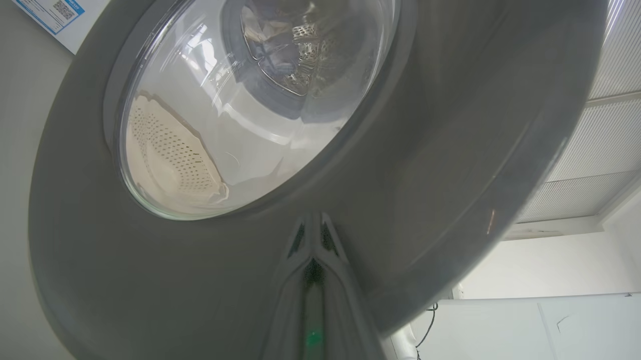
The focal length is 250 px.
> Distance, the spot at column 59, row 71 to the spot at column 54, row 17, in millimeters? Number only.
99
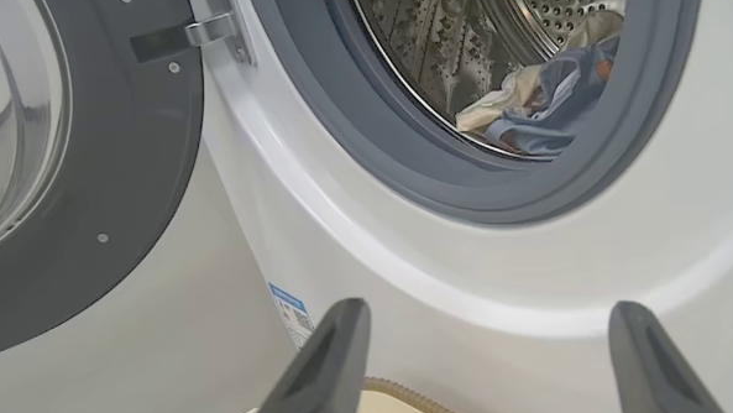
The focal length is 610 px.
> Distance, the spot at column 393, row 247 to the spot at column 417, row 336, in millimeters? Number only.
77
